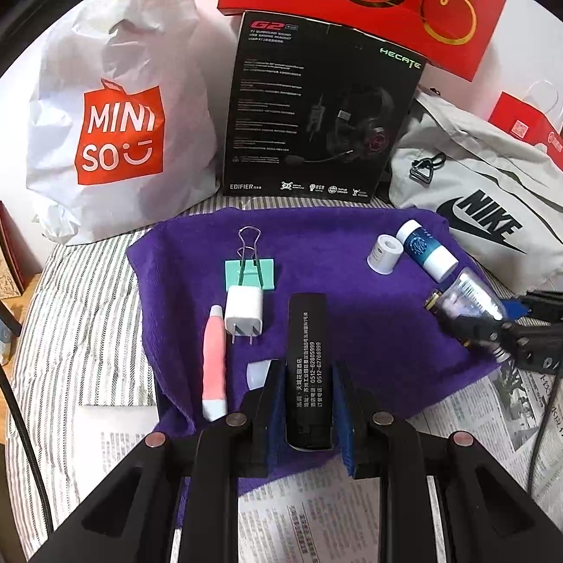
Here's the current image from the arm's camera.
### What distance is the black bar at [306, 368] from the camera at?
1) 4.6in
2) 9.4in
1

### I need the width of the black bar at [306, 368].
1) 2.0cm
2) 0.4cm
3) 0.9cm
1

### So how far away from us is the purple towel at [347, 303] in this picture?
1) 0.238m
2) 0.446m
1

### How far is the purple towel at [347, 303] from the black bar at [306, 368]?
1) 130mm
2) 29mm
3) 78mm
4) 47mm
1

